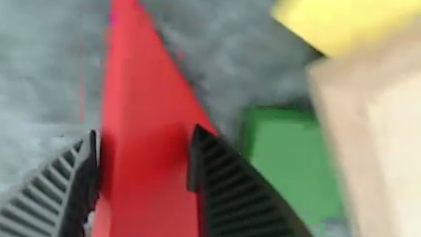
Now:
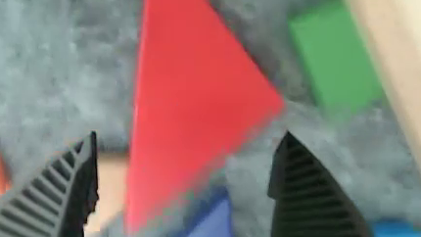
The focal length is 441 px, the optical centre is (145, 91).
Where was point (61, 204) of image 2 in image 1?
on the gripper
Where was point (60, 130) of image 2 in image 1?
hidden
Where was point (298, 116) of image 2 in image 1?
hidden
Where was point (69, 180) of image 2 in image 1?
on the gripper
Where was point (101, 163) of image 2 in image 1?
out of view
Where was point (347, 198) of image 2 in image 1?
on the gripper
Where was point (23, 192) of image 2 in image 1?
on the gripper
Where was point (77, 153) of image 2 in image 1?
on the gripper
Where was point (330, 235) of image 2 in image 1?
on the gripper
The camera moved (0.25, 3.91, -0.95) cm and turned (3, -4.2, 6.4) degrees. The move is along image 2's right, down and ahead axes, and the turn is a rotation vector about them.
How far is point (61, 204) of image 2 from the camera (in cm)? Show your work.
In image 1: it moves with the camera, so can't triangulate
Depth by eye ≈ 9.8 cm
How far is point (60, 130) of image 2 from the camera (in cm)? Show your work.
In image 1: hidden, so can't triangulate
Depth by eye ≈ 15.5 cm
